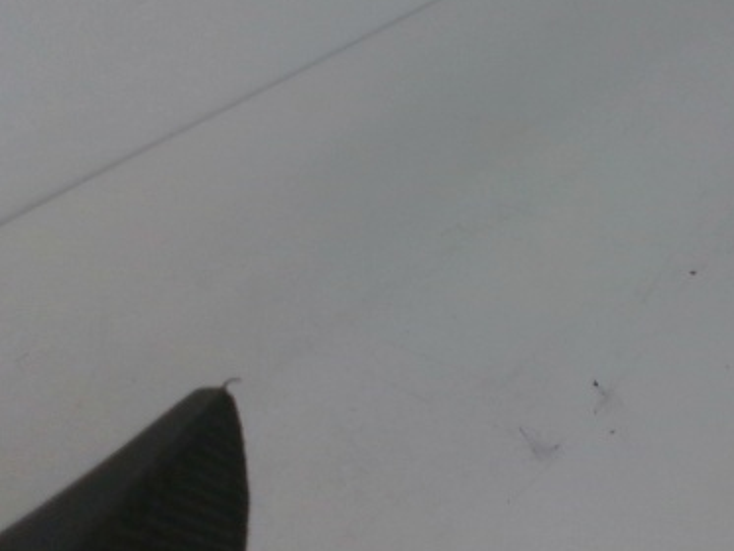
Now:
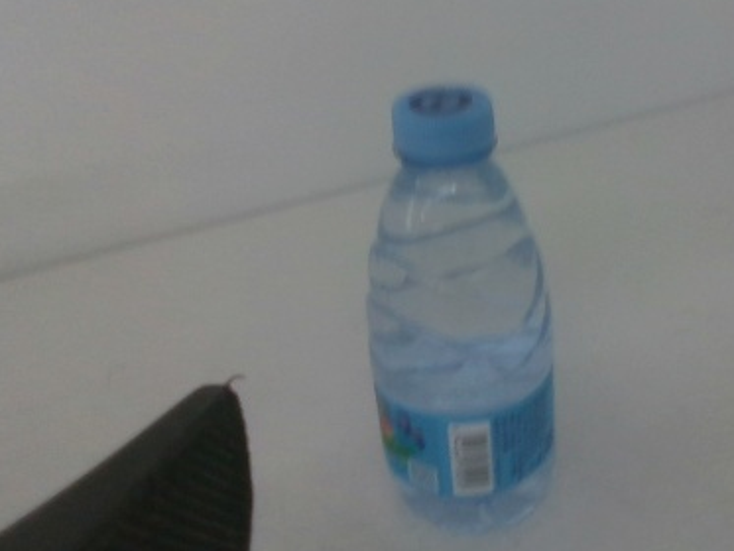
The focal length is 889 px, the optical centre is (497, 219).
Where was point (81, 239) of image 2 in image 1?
out of view
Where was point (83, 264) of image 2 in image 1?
out of view
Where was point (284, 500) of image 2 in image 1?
hidden
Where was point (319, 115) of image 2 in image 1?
[126, 93]
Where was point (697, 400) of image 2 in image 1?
[467, 305]
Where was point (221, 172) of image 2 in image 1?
[51, 158]
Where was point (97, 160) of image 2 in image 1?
out of view
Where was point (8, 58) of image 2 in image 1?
out of view
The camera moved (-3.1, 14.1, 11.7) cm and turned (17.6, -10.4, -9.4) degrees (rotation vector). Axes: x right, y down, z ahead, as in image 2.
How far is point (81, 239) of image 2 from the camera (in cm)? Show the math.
Match in image 1: out of view, so can't triangulate
Depth by eye ≈ 51.7 cm
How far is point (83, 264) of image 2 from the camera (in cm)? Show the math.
Match in image 1: out of view, so can't triangulate
Depth by eye ≈ 51.0 cm
